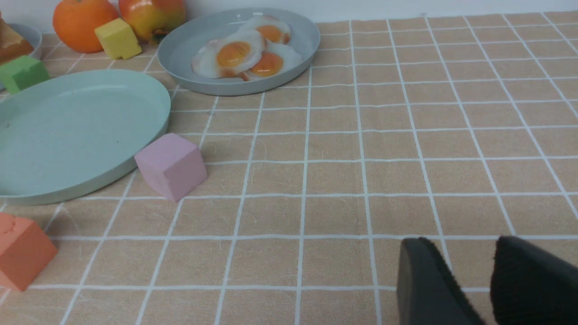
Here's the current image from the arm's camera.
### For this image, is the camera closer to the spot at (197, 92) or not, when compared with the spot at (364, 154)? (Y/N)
N

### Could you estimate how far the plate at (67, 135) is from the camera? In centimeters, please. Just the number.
39.3

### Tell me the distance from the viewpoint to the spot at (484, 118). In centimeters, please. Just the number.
37.5

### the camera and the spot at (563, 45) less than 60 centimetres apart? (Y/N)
Y

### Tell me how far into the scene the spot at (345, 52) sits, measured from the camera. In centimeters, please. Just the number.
48.6

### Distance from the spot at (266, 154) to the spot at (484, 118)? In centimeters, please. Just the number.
20.1

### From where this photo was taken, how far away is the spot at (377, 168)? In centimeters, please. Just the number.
33.6

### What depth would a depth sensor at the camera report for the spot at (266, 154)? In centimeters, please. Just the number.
35.7

